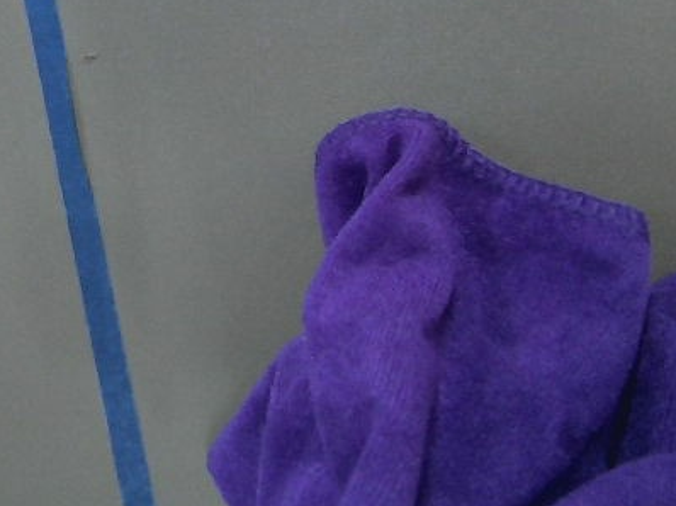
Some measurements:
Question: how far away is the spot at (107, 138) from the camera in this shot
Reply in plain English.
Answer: Its depth is about 22.2 cm.

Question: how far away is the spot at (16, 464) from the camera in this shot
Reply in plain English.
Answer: Its depth is about 23.5 cm.

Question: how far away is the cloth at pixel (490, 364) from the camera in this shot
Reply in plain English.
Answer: Its depth is about 18.2 cm.

